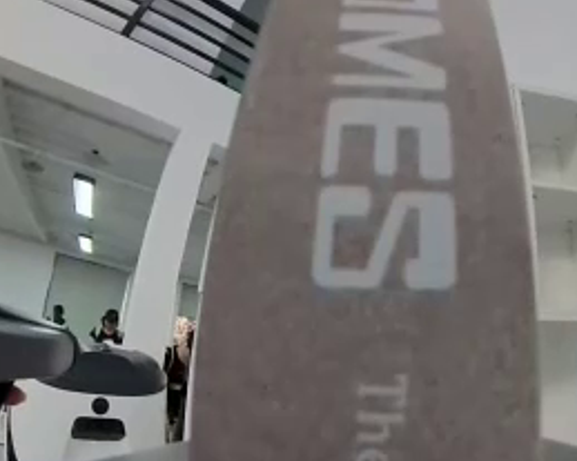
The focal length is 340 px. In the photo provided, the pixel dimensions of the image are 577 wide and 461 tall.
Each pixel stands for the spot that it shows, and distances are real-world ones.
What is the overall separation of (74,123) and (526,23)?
3.037m

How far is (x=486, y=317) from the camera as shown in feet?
0.180

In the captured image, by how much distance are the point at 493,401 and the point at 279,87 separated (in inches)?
3.32

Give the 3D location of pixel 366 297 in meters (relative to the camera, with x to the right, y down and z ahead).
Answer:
(0.014, 0.012, 0.061)

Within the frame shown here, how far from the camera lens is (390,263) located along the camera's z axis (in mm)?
62

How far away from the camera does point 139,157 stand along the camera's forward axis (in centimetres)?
285.7

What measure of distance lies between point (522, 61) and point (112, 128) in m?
2.659

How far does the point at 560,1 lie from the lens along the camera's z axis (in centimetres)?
104.1

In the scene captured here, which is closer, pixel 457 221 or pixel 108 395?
pixel 457 221

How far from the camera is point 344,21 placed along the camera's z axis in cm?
8.6

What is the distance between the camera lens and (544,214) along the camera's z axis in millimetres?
741

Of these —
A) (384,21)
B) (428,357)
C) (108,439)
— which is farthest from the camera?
(108,439)

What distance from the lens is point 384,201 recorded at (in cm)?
6.6

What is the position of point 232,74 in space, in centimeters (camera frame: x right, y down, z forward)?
(-50.3, -130.7, 281.0)

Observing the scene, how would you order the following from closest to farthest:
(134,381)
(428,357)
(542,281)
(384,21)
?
1. (428,357)
2. (384,21)
3. (542,281)
4. (134,381)

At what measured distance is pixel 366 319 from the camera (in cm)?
5.9

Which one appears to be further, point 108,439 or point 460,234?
point 108,439

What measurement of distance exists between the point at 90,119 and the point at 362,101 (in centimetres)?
291.3

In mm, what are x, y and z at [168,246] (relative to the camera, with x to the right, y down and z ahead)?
(-735, 88, 2087)

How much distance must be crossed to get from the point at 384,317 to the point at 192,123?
7.926 feet

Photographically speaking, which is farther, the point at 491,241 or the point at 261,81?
the point at 261,81

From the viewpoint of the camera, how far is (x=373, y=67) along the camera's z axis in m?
0.079
